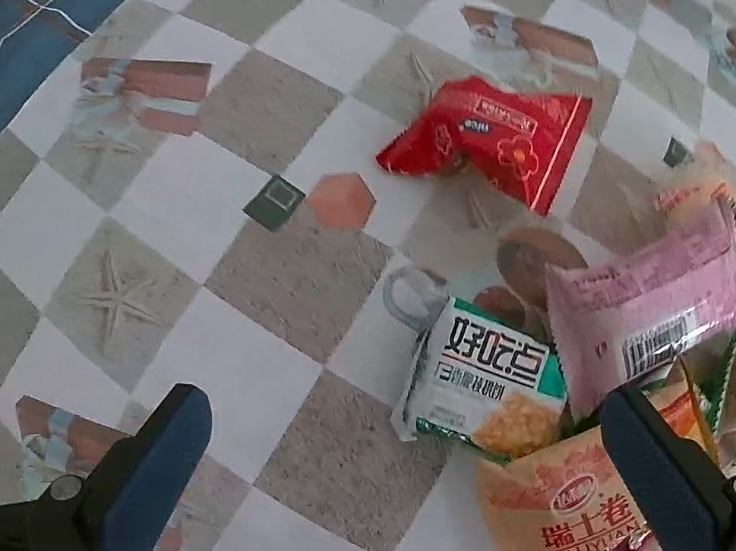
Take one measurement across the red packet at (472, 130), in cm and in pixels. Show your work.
Real size ≈ 7.1 cm
Opposite edges: (419, 115), (570, 158)
Size in pixels = sqrt((570 - 419)^2 + (158 - 115)^2) = 157 px
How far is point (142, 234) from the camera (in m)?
0.200
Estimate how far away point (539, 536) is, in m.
0.141
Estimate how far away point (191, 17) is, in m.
0.245
